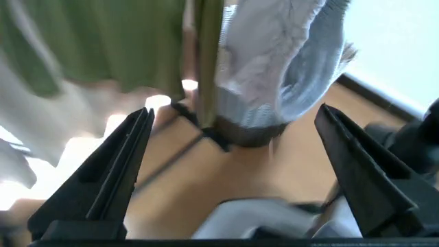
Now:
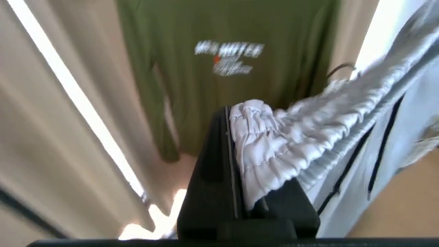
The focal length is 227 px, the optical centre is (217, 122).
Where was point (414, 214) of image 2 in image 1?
[316, 142]
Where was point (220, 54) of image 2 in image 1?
out of view
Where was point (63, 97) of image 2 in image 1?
out of view
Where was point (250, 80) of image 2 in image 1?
out of view
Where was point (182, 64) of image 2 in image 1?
out of view
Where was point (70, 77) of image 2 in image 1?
out of view
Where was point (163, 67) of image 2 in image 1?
out of view
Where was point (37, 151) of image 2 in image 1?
out of view
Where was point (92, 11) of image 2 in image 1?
out of view
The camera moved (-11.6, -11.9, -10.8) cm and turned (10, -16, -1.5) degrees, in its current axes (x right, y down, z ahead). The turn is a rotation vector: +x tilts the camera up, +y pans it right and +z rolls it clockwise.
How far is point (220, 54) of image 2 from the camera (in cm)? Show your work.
In image 1: out of view, so can't triangulate
Depth by eye ≈ 50.5 cm
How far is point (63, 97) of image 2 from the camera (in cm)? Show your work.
In image 1: out of view, so can't triangulate
Depth by eye ≈ 52.2 cm
